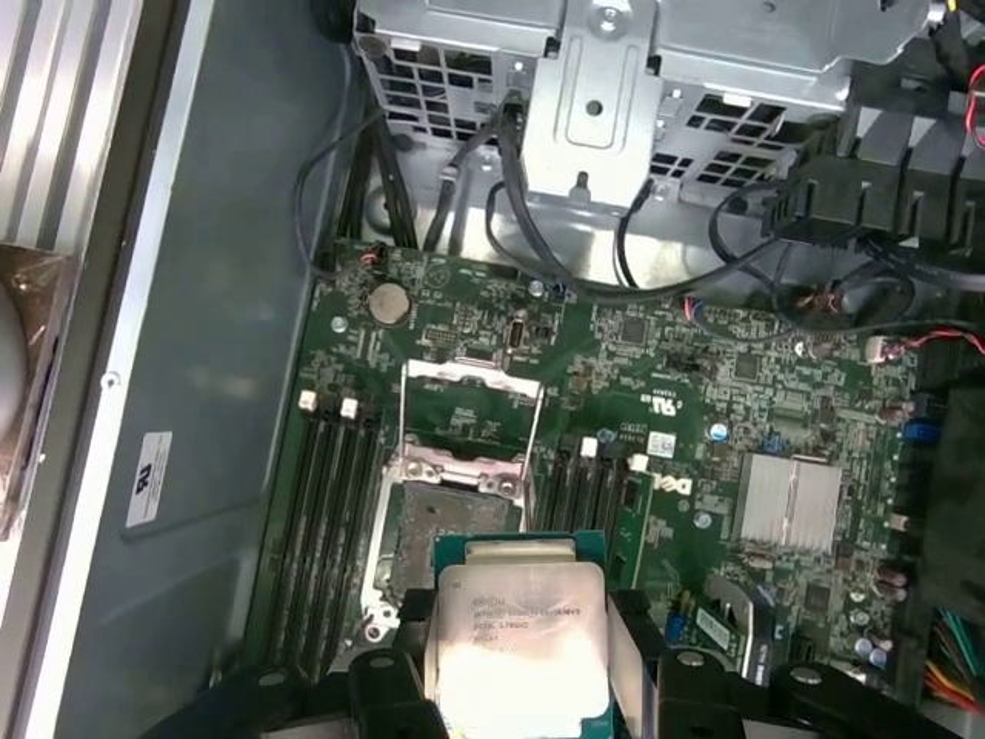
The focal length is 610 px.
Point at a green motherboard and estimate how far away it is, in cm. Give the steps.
Pixel: (724, 458)
Edges: (281, 447), (883, 555)
Size in pixels = √((883 - 281)² + (555 - 447)²) = 612 px
Actual size ≈ 30.1 cm
Distance from the camera = focal length × actual size / size in pixels = 610 × 30.1 / 612 = 30.0 cm
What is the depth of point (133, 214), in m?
0.16
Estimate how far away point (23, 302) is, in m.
0.32
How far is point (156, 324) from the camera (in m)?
0.17
